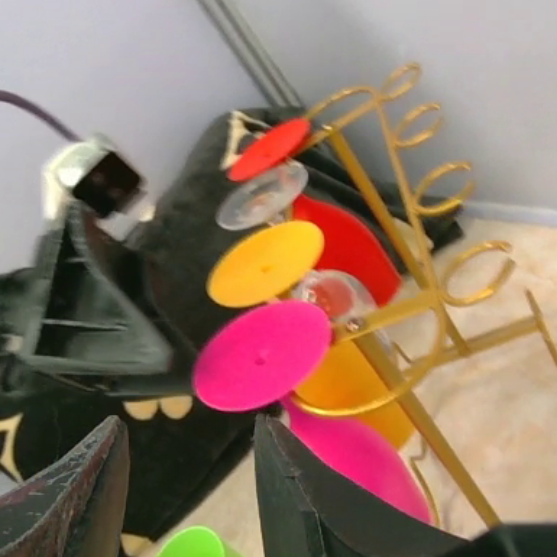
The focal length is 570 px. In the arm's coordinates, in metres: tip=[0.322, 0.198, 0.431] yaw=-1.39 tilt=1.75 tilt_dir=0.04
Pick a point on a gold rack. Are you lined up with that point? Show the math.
Gold rack: at (437, 285)
Spot straight below the gripper: below the image
Offset right in the image ≈ 0.072 m
Offset up in the image ≈ 0.113 m
Image right, in the arm's axes = (cos(yaw), sin(yaw)) = (cos(-1.39), sin(-1.39)) = (0.180, -0.984)
Image up, in the arm's axes = (-sin(yaw), cos(yaw)) = (0.984, 0.180)
Move = offset right · image right + offset up · image up = 0.072 · (0.180, -0.984) + 0.113 · (0.984, 0.180) = (0.124, -0.051) m
Target = tip + move = (0.322, 0.198) + (0.124, -0.051) = (0.446, 0.147) m
Distance to move = √(0.124² + (-0.051)²) = 0.134 m
Lined up (within 0.02 m)? 0.134 ≥ 0.02, so no
